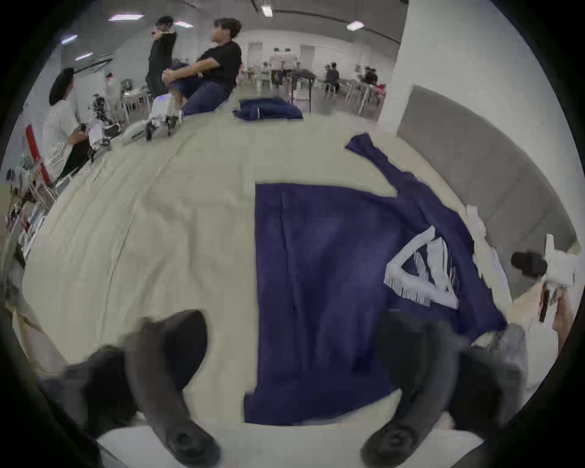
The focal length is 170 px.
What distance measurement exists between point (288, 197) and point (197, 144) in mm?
414

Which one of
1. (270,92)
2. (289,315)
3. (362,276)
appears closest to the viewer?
(289,315)

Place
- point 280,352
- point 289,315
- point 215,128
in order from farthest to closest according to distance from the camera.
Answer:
point 215,128
point 289,315
point 280,352

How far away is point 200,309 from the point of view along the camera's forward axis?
20.2 centimetres

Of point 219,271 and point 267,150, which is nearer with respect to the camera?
point 219,271

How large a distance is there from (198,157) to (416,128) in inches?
41.99

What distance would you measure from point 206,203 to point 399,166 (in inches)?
24.98

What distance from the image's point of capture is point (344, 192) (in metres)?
0.375

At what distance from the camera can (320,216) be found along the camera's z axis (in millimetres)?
317

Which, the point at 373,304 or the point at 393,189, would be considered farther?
the point at 393,189

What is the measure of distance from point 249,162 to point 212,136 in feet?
0.902

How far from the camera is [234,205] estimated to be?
1.050 feet

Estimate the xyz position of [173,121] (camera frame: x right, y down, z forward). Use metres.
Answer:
(-0.512, -0.489, 0.523)

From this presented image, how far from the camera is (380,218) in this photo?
33.1 cm

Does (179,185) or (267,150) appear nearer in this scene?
(179,185)

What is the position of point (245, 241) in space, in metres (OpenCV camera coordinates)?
(-0.077, 0.010, 0.276)

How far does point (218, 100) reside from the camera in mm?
952

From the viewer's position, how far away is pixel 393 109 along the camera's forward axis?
0.977 metres

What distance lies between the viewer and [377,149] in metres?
0.549

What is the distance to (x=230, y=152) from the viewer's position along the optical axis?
44.7 cm

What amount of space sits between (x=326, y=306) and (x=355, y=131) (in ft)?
2.600

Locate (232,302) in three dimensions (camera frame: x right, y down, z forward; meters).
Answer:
(-0.081, 0.092, 0.216)

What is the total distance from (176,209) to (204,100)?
108.9 centimetres
